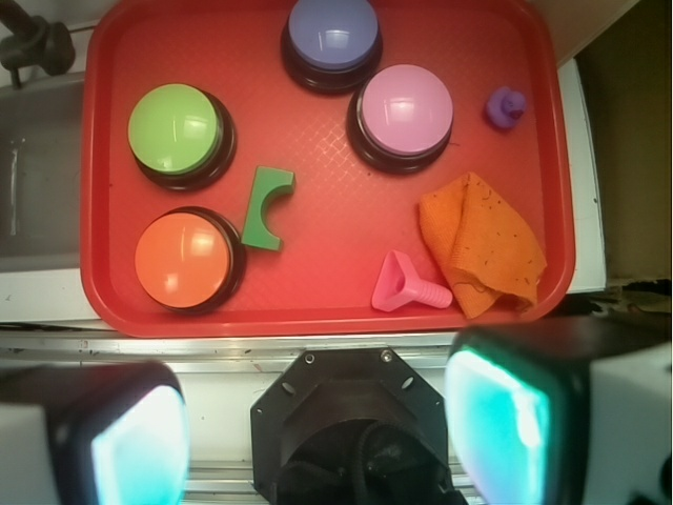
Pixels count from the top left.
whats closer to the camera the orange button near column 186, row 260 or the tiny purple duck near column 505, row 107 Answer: Closer: the orange button
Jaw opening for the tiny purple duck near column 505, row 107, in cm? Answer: I'd say 3.0 centimeters.
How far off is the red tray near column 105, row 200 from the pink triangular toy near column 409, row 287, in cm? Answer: It comes to 26.5 centimeters.
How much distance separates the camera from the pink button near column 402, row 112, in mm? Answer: It's roughly 267 millimeters from the lens.
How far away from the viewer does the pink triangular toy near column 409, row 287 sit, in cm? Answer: I'd estimate 26.2 centimeters.
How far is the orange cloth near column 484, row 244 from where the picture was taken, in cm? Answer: Approximately 26.9 centimeters.
